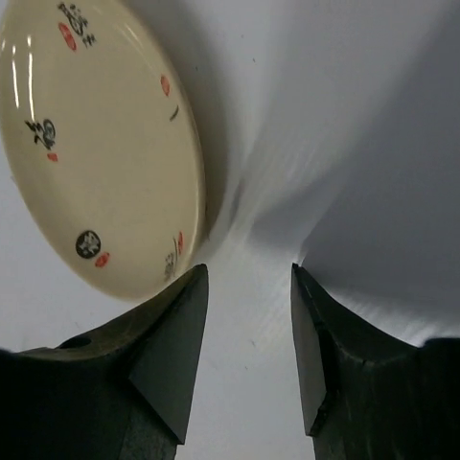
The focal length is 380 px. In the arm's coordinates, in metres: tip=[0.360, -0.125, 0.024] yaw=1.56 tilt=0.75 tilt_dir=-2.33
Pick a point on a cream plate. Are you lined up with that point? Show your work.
Cream plate: pixel (99, 131)
Spot straight below the gripper: (265, 263)
Gap right in the image ~ -0.095 m
Gap up in the image ~ 0.048 m
Image right, in the arm's axes = (cos(yaw), sin(yaw)) = (cos(1.56), sin(1.56)) = (0.011, 1.000)
Image up, in the arm's axes = (-sin(yaw), cos(yaw)) = (-1.000, 0.011)
Move = gap right * image right + gap up * image up = -0.095 * (0.011, 1.000) + 0.048 * (-1.000, 0.011) = (-0.049, -0.094) m
New position = tip + move = (0.360, -0.125) + (-0.049, -0.094) = (0.311, -0.219) m
Distance to move = sqrt((-0.049)**2 + (-0.094)**2) = 0.106 m
Lined up (within 0.02 m)? 0.106 >= 0.02, so no
